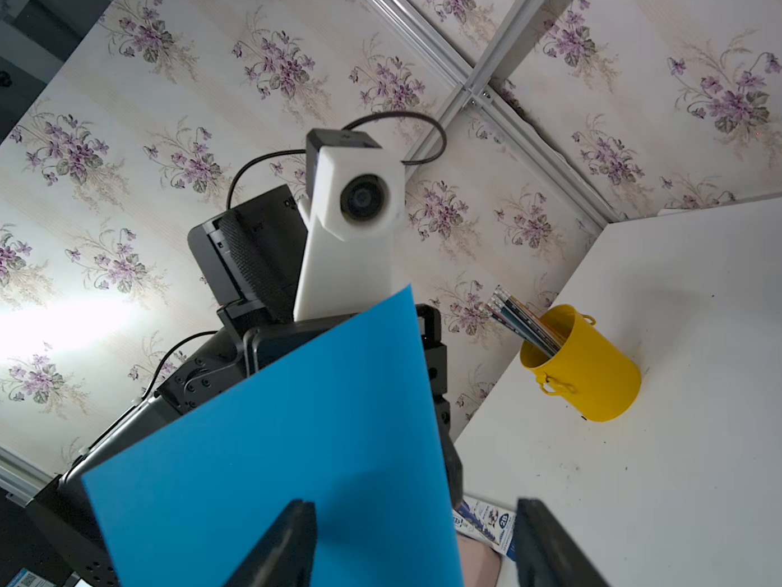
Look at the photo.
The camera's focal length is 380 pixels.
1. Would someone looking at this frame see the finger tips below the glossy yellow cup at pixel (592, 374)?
yes
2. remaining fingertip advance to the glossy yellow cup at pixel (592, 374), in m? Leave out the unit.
0.306
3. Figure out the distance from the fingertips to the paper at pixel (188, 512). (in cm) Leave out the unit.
5.9
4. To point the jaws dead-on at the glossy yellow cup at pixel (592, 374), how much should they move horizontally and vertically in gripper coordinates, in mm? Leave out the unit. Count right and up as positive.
[217, -183]
